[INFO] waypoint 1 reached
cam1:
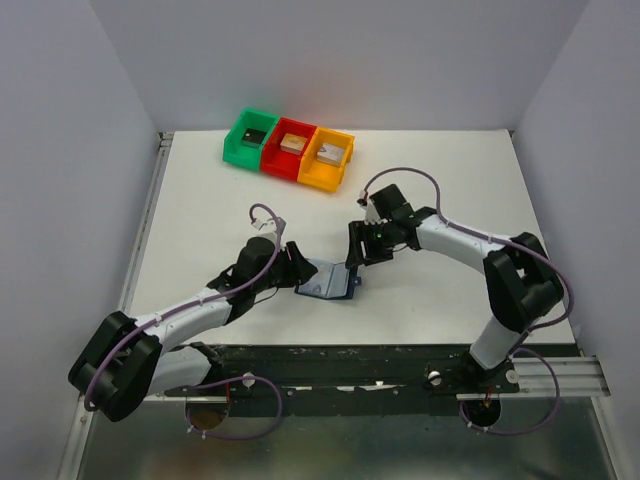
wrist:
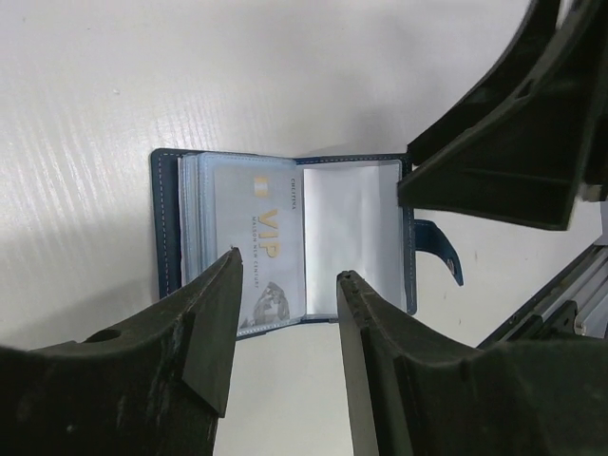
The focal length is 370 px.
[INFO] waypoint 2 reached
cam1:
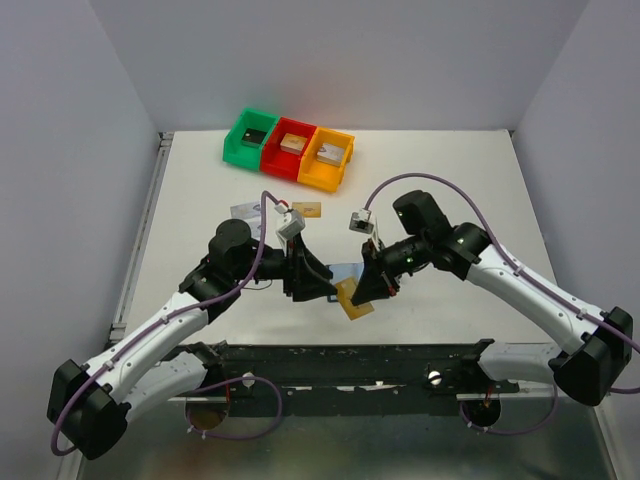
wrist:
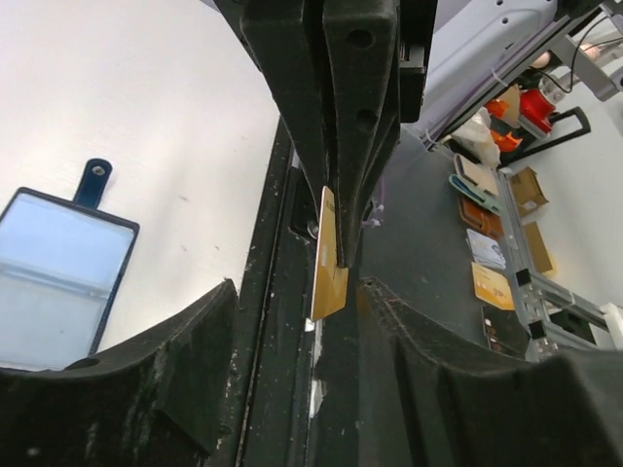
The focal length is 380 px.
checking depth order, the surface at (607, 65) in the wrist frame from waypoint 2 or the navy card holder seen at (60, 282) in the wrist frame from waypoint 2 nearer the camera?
The navy card holder seen at (60, 282) in the wrist frame from waypoint 2.

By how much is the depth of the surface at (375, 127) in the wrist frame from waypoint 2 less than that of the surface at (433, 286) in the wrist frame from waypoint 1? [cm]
17.5 cm.

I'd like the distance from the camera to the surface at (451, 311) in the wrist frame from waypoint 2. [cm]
58.7 cm.

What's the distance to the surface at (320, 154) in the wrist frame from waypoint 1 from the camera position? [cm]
24.4 cm.

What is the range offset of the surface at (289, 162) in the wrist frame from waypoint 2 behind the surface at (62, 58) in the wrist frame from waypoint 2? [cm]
12.5 cm.

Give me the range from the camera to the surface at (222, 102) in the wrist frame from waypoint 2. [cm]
53.5 cm.

